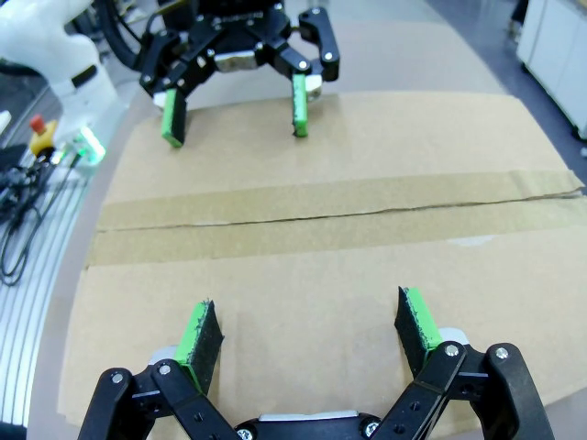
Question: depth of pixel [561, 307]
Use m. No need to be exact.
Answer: The estimated depth of pixel [561, 307] from the camera is 0.13 meters.

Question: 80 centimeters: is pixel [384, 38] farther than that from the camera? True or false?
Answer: false

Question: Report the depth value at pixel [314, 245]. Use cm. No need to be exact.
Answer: The distance between the lens and pixel [314, 245] is 17 centimeters.

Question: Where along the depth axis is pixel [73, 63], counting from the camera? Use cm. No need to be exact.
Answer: The estimated depth of pixel [73, 63] from the camera is 43 centimeters.

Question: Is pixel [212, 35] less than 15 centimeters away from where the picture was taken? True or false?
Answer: false

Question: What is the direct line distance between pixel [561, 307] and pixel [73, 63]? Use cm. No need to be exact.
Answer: The estimated distance from pixel [73, 63] to pixel [561, 307] is 68 centimeters.

